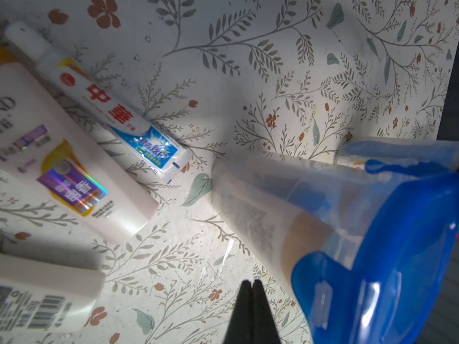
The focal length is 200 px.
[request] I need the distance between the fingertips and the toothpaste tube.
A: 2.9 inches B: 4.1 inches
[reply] B
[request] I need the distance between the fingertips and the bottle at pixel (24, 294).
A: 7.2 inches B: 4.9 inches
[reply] B
